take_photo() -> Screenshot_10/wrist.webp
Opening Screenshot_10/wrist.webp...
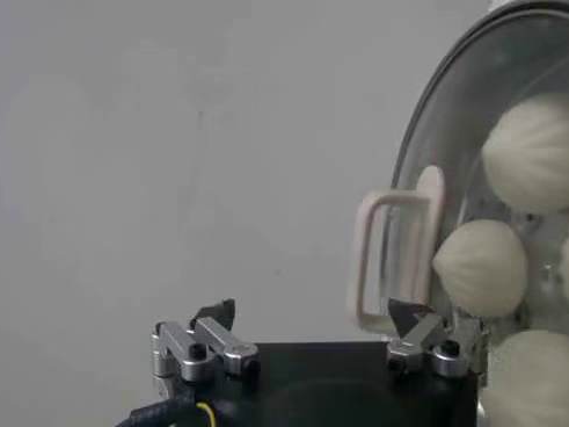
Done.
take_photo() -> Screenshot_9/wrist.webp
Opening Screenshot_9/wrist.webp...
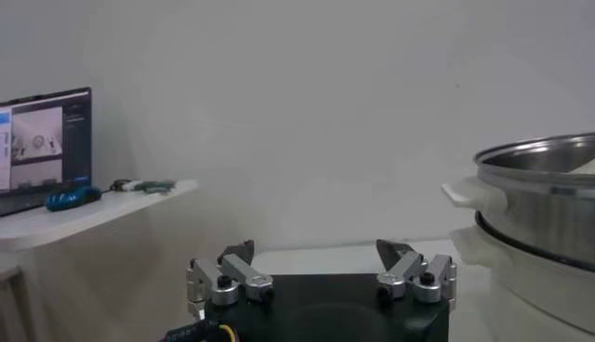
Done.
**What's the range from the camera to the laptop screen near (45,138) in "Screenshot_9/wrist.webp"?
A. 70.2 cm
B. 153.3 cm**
A

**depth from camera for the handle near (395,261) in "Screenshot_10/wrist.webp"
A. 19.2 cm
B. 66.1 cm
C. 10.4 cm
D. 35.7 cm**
D

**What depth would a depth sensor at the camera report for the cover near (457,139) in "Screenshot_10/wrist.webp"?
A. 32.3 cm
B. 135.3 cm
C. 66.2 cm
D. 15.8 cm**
A

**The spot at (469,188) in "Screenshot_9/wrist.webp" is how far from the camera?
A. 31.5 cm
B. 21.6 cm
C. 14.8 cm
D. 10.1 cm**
A

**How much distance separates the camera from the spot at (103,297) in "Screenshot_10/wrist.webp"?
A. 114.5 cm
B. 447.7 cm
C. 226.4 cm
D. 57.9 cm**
D

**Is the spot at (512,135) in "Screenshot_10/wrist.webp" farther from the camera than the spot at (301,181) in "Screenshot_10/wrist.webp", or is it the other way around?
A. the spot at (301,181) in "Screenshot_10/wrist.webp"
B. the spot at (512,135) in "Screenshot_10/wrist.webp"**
A

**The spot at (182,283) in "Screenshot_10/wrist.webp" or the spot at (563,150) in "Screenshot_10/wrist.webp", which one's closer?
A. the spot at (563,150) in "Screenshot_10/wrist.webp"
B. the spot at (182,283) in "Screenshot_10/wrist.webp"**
A

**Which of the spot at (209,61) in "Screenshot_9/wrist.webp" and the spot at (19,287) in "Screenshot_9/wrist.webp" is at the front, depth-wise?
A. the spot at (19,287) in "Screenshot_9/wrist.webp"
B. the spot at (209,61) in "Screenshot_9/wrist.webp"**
B

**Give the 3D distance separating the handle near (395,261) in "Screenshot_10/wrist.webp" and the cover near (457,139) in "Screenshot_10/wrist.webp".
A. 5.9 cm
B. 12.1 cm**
B

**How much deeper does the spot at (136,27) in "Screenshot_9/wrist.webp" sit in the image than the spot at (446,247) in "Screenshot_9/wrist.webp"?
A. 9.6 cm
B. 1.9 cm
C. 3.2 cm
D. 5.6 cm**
A

